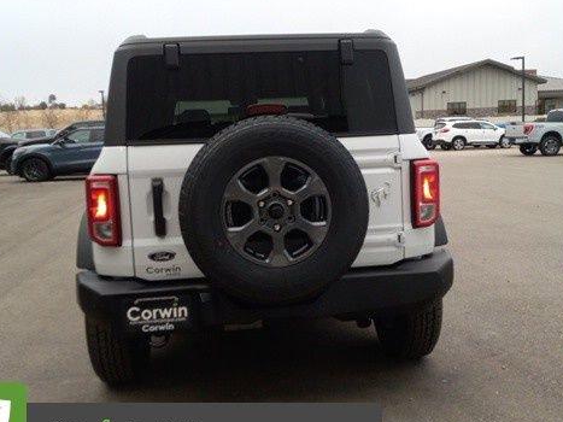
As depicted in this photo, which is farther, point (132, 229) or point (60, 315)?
point (60, 315)

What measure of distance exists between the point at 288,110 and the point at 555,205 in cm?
821

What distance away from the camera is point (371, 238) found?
3155mm

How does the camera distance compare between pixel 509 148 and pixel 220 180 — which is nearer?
pixel 220 180

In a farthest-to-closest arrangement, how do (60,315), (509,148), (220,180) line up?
1. (509,148)
2. (60,315)
3. (220,180)

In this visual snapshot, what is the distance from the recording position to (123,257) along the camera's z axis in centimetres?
305

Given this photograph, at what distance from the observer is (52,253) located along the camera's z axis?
747 centimetres

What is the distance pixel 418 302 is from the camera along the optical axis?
310 cm

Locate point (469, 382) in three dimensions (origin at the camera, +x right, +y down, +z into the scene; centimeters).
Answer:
(108, 99, 353)

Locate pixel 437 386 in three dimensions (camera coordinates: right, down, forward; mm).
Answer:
(888, 1000, 3512)

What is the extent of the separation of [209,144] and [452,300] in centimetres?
304

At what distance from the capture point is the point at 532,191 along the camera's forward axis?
1222cm

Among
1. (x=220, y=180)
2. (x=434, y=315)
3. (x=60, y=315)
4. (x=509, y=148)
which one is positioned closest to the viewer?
(x=220, y=180)

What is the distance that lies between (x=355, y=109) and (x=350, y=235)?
2.54 ft

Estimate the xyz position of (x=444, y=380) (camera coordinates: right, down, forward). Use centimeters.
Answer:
(95, 98, 358)

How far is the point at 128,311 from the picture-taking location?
2950 mm

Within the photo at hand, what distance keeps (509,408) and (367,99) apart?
1.79 metres

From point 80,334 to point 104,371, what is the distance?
3.97 feet

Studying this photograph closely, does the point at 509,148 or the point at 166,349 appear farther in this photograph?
the point at 509,148

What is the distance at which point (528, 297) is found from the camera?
5071mm

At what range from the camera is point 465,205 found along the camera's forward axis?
34.5 feet

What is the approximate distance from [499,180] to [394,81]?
40.6ft

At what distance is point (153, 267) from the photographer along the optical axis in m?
3.05
